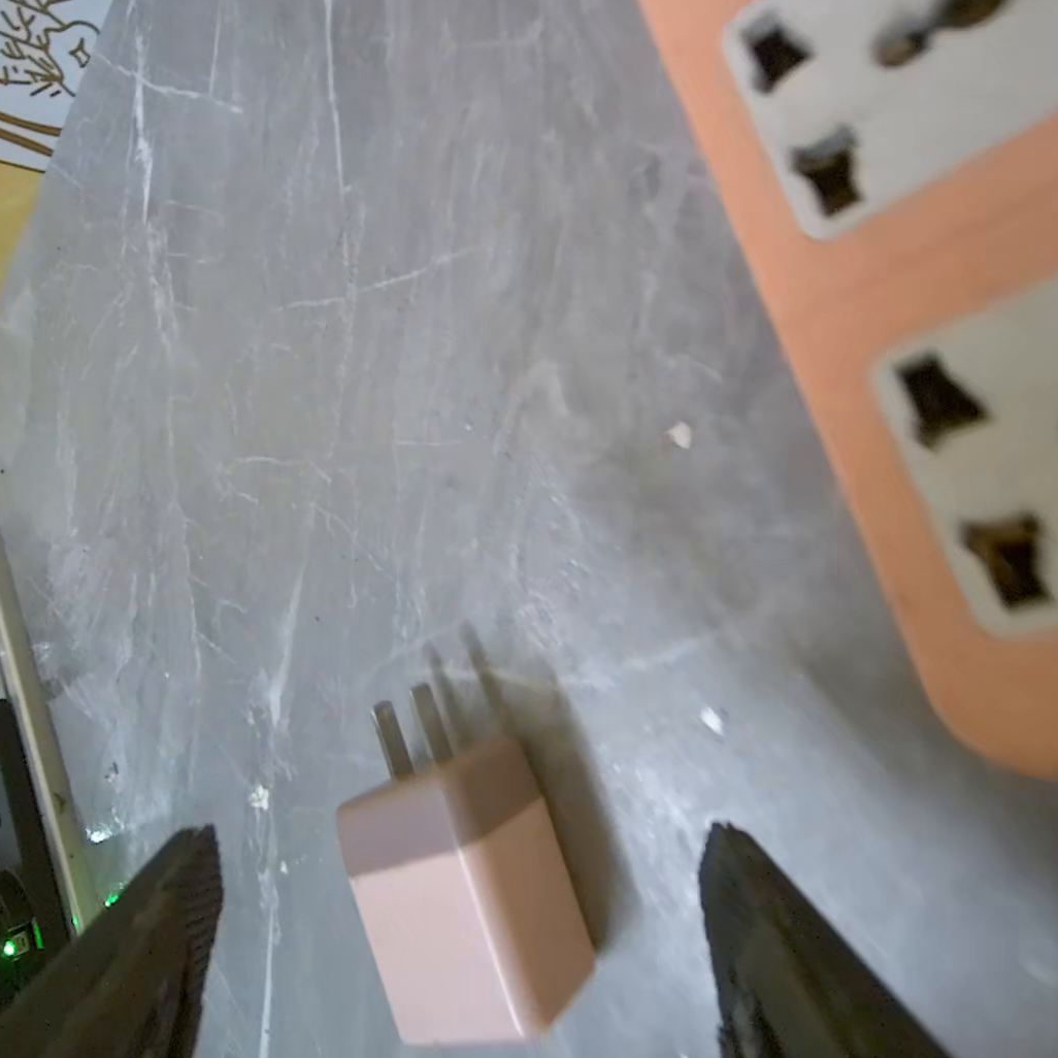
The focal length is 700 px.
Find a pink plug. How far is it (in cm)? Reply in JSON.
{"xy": [463, 906], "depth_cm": 12.9}
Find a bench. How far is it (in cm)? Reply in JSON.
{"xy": [345, 277], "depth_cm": 18.7}
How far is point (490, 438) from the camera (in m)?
0.16
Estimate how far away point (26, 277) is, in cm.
32.4
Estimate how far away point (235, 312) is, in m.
0.22
